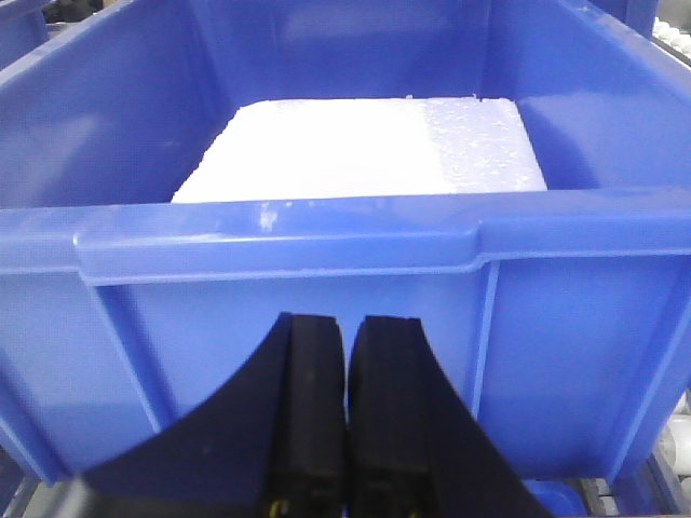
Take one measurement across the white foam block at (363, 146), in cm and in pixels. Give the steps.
True size ≈ 25.4 cm
Endpoints: (205, 152), (529, 141)
Size in the image = √((529 - 205)² + (152 - 141)²) = 324 px
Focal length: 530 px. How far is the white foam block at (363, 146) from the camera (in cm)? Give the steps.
Distance from the camera = focal length · true size / size in the image = 530 · 25.4 / 324 = 41.5 cm
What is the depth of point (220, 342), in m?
0.211
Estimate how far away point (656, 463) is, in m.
0.271
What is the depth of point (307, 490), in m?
0.079
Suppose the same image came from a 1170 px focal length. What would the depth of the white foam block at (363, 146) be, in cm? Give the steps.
Distance from the camera = focal length · true size / size in the image = 1170 · 25.4 / 324 = 91.7 cm
